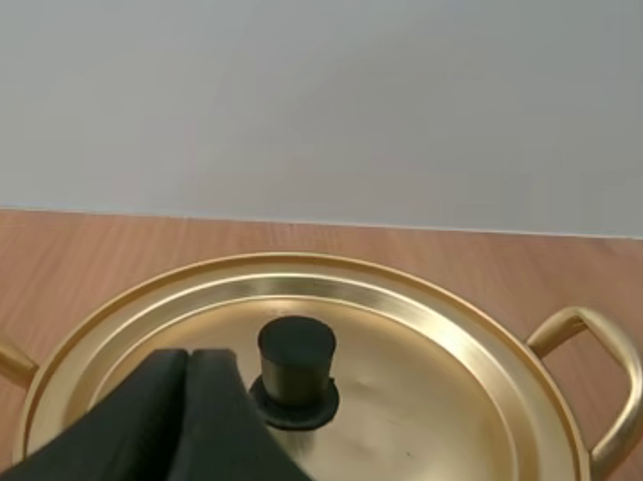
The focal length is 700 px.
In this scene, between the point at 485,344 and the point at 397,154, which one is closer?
the point at 485,344

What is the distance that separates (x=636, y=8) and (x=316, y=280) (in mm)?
245

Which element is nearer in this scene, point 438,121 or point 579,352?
point 579,352

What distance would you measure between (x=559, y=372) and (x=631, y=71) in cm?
17.9

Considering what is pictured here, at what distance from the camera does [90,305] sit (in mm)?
361

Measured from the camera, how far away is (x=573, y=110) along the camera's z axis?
1.363 ft

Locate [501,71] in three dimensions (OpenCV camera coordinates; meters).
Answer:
(0.101, -0.096, 0.400)

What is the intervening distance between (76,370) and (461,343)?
0.432 feet

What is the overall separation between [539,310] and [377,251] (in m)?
0.096

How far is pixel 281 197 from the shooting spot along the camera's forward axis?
0.442m

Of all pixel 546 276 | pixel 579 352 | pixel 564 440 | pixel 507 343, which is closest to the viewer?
pixel 564 440

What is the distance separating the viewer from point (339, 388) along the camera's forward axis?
0.227 metres

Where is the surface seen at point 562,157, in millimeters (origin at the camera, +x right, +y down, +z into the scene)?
(145, -51, 433)

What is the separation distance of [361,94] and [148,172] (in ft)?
0.455

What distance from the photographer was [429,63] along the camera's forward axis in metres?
0.395

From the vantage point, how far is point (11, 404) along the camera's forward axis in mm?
301

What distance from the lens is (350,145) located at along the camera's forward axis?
0.423 meters

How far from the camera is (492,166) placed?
17.14 inches

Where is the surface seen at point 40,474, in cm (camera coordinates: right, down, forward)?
(-3.0, 2.5, 7.4)

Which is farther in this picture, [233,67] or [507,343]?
[233,67]

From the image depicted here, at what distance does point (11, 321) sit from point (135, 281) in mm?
67

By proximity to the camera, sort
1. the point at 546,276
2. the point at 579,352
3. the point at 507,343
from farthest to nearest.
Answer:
the point at 546,276 → the point at 579,352 → the point at 507,343

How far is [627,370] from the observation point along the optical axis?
214 millimetres
